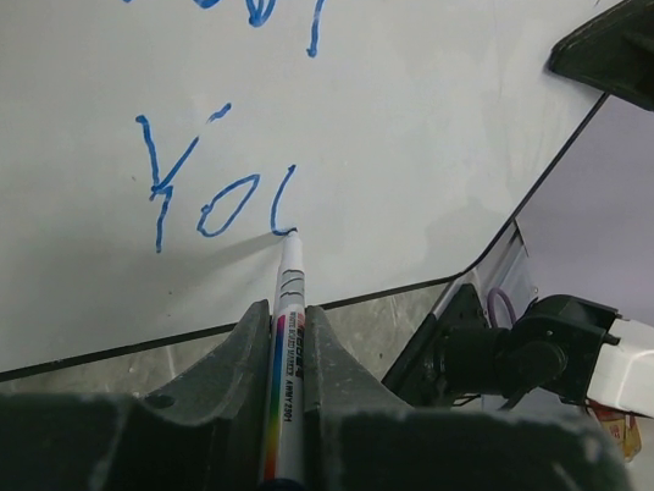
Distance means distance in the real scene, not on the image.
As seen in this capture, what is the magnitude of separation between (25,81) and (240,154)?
6.7 cm

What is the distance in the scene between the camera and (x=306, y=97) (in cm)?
16.1

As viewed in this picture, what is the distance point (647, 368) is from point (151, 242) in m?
0.352

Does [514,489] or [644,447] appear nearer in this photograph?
[514,489]

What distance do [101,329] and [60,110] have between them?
101mm

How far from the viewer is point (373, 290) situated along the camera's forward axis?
28.9cm

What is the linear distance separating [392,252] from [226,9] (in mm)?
167

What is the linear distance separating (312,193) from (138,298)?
8.3 centimetres

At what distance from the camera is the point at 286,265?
0.567ft

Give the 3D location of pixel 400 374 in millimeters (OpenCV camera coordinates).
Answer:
(65, 114, 421)

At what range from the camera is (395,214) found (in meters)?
0.241

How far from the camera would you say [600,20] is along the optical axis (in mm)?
208

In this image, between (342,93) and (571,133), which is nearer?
(342,93)

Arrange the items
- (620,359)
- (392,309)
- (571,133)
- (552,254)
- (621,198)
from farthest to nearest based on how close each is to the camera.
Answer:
1. (552,254)
2. (621,198)
3. (392,309)
4. (620,359)
5. (571,133)

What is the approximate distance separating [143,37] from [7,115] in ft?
0.130

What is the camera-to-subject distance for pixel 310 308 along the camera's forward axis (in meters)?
0.136

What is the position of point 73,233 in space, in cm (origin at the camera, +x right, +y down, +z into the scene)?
(-8.3, -0.4, 15.3)

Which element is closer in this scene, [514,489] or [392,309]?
[514,489]

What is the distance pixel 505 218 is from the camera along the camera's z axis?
30.9cm

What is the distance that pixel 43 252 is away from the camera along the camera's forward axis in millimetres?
152

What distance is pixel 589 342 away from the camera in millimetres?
362

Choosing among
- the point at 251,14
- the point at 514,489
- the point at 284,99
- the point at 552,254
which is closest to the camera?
the point at 514,489

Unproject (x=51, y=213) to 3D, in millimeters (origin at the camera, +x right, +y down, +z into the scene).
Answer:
(-85, -10, 144)
